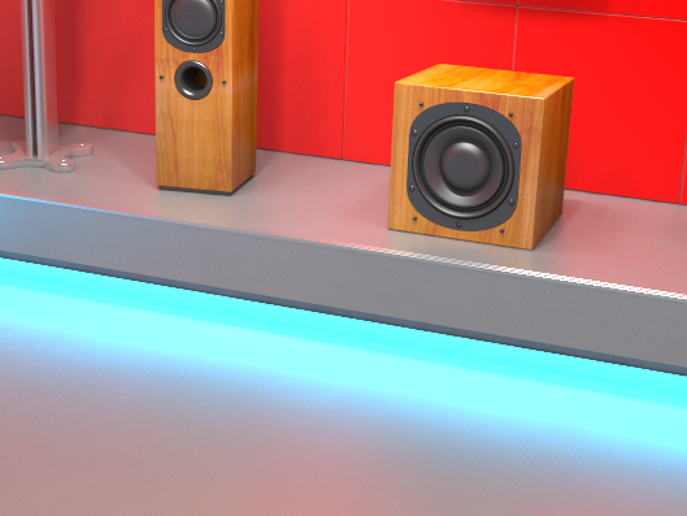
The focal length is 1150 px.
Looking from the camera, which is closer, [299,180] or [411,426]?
[411,426]

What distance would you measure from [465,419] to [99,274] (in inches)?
48.4

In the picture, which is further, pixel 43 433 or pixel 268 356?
pixel 268 356

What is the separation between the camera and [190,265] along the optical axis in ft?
9.23

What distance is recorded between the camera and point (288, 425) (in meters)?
2.33

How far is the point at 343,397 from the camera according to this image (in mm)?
2468

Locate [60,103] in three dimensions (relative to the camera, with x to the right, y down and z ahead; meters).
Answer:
(-0.91, -0.50, 3.77)

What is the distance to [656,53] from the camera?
3.02 meters

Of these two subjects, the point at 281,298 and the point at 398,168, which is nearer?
the point at 398,168

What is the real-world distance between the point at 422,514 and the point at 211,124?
1318mm

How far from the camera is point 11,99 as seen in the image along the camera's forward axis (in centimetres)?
384

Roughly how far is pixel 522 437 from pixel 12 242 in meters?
1.43

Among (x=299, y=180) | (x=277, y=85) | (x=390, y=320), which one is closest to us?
(x=390, y=320)

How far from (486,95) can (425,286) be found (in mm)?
456

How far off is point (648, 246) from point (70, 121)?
197cm

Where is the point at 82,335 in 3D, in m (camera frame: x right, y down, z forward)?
(-0.61, 0.18, 2.75)

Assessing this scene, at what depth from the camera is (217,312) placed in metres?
2.92

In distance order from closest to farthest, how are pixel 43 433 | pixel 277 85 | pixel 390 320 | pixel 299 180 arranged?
pixel 43 433, pixel 390 320, pixel 299 180, pixel 277 85

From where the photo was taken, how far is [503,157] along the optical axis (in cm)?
263

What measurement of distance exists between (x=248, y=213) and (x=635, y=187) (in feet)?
3.54

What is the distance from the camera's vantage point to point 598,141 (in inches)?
124

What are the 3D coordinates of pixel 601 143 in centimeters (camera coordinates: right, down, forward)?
(72, -32, 314)

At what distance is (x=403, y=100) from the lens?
8.78 feet
